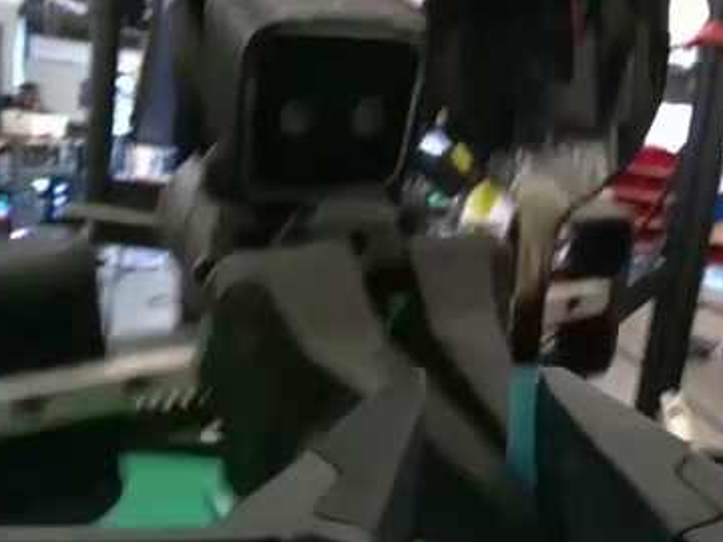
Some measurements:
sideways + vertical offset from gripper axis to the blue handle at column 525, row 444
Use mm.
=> right by 6 and down by 9
